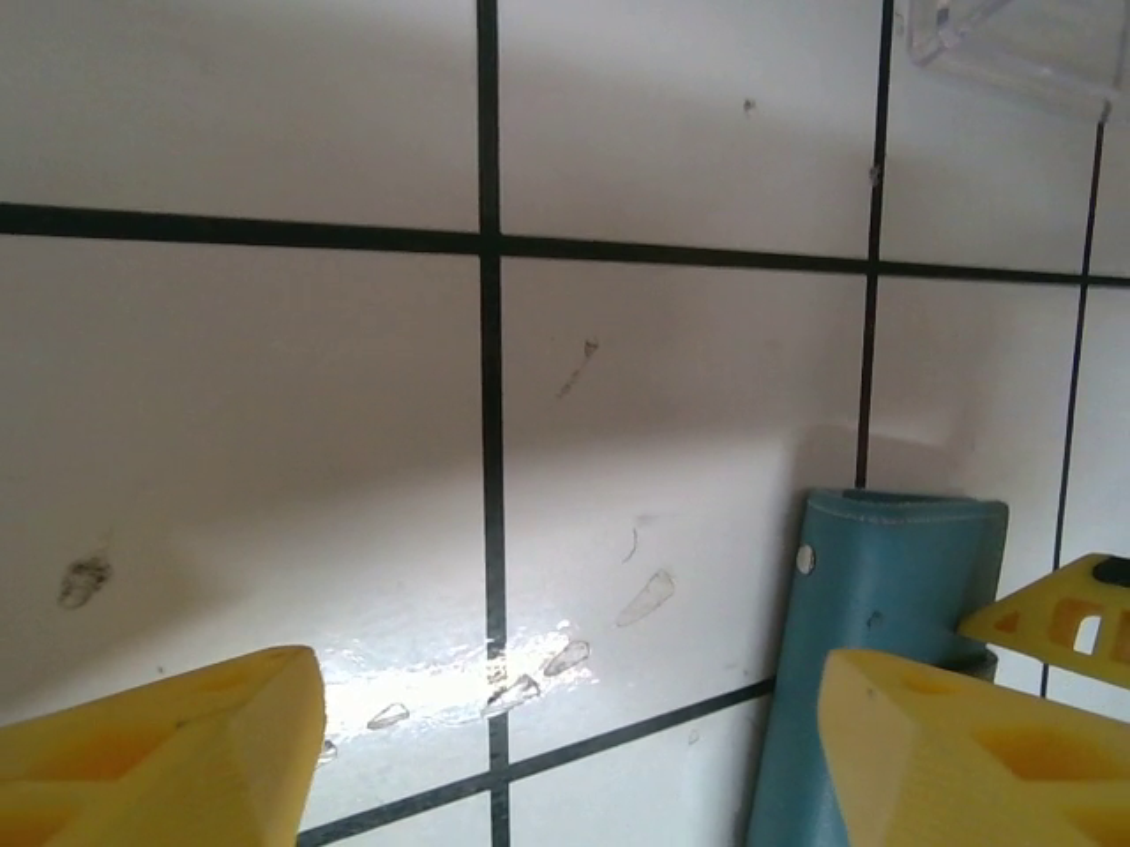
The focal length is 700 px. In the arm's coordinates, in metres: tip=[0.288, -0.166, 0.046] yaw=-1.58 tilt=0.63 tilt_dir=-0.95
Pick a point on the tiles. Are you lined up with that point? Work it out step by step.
Tiles: at (265, 442)
Where the gripper would land if it went straight down: (464, 596)
Error right in the picture ≈ -0.032 m
Error up in the picture ≈ 0.031 m
Picture right, in the arm's axes = (cos(yaw), sin(yaw)) = (cos(-1.58), sin(-1.58)) = (-0.009, -1.000)
Picture up, in the arm's axes = (-sin(yaw), cos(yaw)) = (1.000, -0.009)
Move = error right × picture right + error up × picture up = -0.032 × (-0.009, -1.000) + 0.031 × (1.000, -0.009) = (0.031, 0.032) m
Target = tip + move = (0.288, -0.166) + (0.031, 0.032) = (0.319, -0.134) m
Distance to move = √(0.031² + 0.032²) = 0.045 m
Lined up (within 0.02 m)? 0.045 ≥ 0.02, so no
